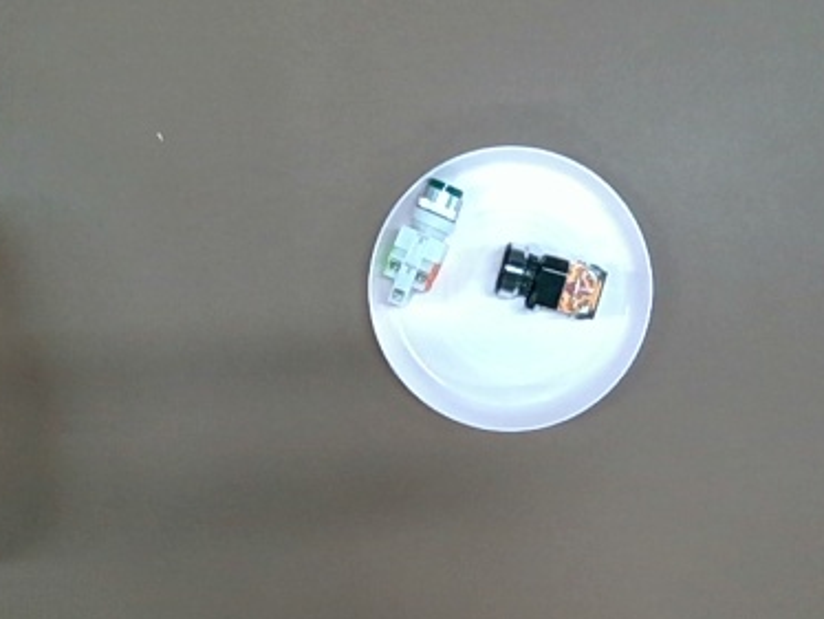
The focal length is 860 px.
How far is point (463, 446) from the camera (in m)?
0.593
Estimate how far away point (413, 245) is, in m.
0.534
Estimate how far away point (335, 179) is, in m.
0.564
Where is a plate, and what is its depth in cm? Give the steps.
Location: (488, 362)
Endpoints: (369, 289), (653, 289)
Size in the image = 653 - 369 = 284 px
Physical size ≈ 18.6 cm
Distance = focal length × physical size / size in the image = 860 × 18.6 / 284 = 56.3 cm
